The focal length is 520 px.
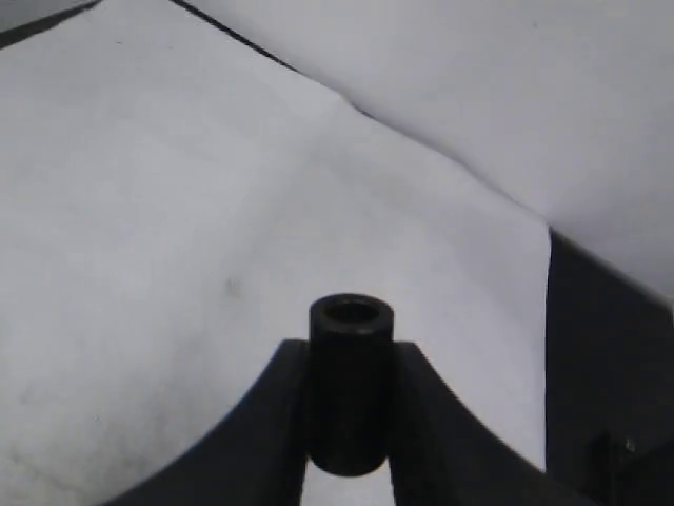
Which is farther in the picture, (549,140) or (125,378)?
(549,140)

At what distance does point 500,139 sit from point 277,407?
22.74 inches

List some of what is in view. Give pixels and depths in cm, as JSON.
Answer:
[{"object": "black sleeve", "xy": [350, 392], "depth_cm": 10.2}]

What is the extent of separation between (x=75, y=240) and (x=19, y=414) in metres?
0.131

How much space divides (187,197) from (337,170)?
178 millimetres

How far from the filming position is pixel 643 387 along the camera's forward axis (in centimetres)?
53.5

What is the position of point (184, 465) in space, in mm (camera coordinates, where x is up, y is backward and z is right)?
(-31, -69, -20)

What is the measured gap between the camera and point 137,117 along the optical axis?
0.498 meters

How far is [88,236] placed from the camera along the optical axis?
1.280 ft

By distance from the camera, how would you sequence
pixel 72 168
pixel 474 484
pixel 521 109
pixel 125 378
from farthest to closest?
pixel 521 109
pixel 72 168
pixel 125 378
pixel 474 484

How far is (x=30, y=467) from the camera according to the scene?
280mm

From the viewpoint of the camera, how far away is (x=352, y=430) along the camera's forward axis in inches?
4.10

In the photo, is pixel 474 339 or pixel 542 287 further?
pixel 542 287

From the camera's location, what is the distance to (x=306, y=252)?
0.471 meters

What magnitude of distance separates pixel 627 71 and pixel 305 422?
533 mm

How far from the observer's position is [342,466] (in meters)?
0.106

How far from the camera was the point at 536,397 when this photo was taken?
0.464 meters

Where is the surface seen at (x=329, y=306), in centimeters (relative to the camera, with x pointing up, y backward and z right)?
(-1.6, -11.0, -0.2)
